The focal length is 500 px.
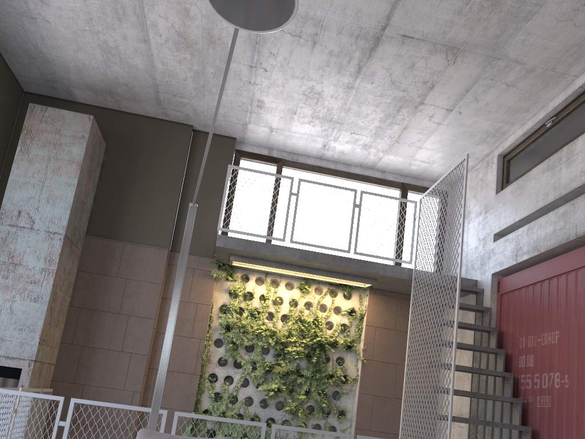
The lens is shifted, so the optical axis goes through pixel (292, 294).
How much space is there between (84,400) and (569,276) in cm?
510

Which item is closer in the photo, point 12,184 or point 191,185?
point 12,184

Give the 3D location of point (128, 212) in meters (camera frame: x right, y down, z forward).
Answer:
(-2.36, -1.18, 7.19)

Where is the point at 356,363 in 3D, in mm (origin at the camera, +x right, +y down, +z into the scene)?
(958, 1026, 7534)

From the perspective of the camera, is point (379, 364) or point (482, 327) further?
point (379, 364)

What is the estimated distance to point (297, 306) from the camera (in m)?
7.57

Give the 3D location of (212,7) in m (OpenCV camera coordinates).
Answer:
(-0.39, -1.39, 2.43)

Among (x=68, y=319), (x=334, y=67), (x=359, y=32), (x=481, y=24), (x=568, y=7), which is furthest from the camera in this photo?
(x=68, y=319)

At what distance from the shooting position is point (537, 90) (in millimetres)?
5806

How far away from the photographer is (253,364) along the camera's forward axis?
24.6 ft

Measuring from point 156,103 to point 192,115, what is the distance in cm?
52

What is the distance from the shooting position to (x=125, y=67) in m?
6.43

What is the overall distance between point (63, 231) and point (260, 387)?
3308 millimetres

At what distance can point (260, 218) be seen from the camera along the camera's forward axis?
25.5ft

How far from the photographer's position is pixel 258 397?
23.7 feet

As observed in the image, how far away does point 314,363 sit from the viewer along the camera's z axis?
7397mm

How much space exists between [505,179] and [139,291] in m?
5.28

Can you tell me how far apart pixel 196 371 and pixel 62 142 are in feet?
11.4

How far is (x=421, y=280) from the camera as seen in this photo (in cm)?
643

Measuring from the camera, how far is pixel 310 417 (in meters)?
7.19

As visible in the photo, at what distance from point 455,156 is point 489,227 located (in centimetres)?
129

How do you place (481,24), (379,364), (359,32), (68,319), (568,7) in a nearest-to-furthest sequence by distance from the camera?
(568,7), (481,24), (359,32), (68,319), (379,364)
